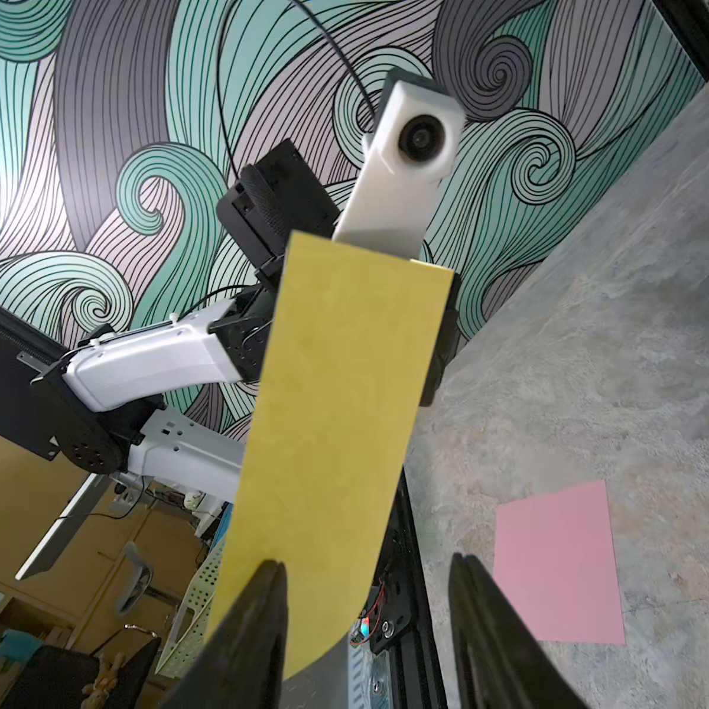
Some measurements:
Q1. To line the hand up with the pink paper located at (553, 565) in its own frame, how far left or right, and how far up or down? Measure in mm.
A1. Right 166 mm / down 224 mm.

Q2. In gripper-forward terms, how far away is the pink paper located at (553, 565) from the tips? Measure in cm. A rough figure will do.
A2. 17 cm.

